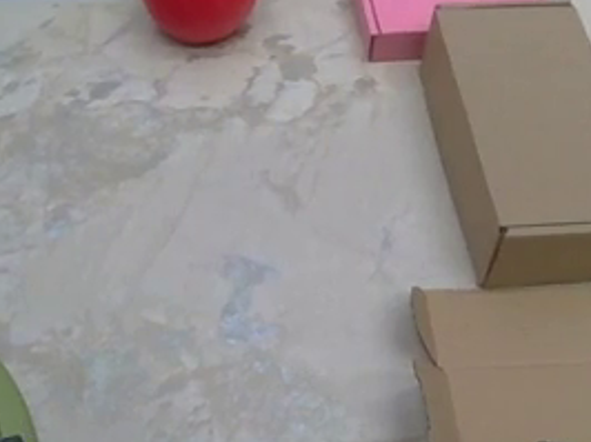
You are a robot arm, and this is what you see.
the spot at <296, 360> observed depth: 17.6 inches
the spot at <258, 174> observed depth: 20.7 inches
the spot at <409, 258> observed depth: 19.4 inches
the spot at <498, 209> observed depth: 17.7 inches
